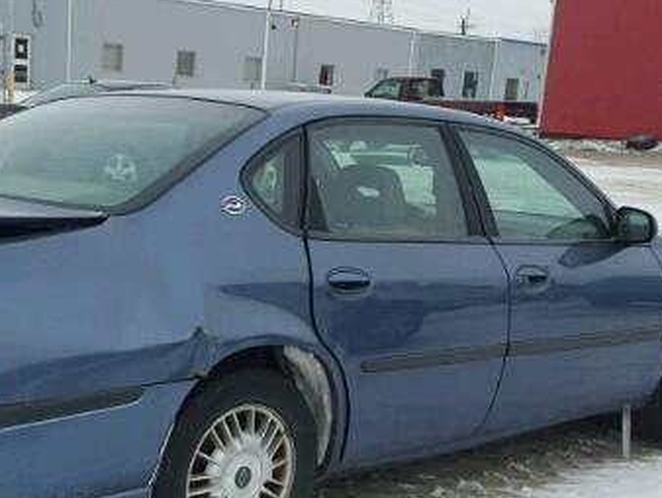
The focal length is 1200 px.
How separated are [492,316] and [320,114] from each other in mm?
985

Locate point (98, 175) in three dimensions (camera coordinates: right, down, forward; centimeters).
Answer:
(-74, -23, 379)

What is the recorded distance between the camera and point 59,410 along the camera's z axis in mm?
3120

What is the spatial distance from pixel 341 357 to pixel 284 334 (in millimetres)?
291

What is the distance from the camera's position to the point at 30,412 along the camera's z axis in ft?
10.1

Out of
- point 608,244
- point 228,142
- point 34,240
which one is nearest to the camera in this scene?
point 34,240

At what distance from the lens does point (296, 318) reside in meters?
3.73

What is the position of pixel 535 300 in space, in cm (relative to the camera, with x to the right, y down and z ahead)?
(77, 20, 462)

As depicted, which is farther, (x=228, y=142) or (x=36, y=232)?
(x=228, y=142)

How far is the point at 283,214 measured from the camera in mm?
3830

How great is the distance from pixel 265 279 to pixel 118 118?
931mm

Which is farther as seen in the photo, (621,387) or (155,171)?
(621,387)

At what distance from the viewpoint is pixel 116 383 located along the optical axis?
3224mm

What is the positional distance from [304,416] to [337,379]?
0.61 feet

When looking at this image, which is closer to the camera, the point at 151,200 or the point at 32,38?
the point at 151,200

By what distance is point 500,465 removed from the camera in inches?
203

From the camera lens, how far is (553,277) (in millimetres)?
4717

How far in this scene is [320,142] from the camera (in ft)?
13.4

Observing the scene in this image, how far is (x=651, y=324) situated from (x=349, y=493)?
5.08ft

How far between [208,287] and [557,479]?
7.08ft

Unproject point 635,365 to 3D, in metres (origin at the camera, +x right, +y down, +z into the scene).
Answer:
(1.30, 0.50, 5.24)

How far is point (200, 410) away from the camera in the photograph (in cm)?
347

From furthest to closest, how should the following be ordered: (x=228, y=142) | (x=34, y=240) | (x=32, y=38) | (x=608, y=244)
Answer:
1. (x=32, y=38)
2. (x=608, y=244)
3. (x=228, y=142)
4. (x=34, y=240)
